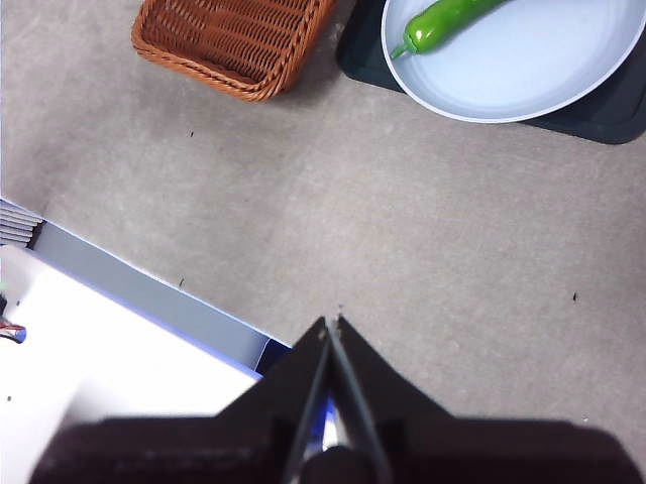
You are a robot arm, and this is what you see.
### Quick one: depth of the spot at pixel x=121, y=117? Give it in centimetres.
52 centimetres.

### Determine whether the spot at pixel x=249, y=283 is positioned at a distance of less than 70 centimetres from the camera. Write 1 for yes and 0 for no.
1

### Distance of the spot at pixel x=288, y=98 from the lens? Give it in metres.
0.45 metres.

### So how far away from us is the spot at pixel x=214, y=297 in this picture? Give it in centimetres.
44 centimetres.

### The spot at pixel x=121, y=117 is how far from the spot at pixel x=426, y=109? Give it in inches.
14 inches.

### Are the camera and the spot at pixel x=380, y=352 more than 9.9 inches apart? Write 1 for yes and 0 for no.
1

